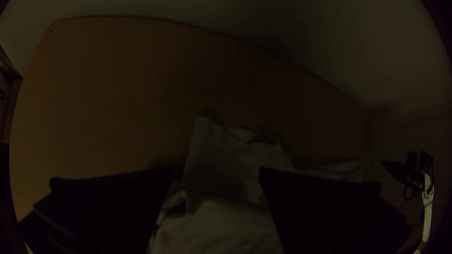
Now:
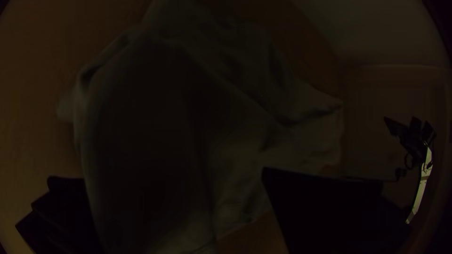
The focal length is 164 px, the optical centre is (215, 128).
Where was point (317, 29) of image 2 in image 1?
[342, 95]
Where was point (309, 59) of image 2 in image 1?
[326, 138]
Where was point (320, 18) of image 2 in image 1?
[346, 82]
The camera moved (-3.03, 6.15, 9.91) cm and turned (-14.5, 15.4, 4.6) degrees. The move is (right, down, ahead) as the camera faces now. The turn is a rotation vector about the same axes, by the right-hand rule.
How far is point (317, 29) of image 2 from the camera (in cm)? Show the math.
Same point in image 1: (342, 95)
Lens distortion: too large to triangulate
Estimated depth ≈ 37.1 cm
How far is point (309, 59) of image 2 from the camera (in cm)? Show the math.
Same point in image 1: (326, 138)
Lens distortion: too large to triangulate
Estimated depth ≈ 27.9 cm
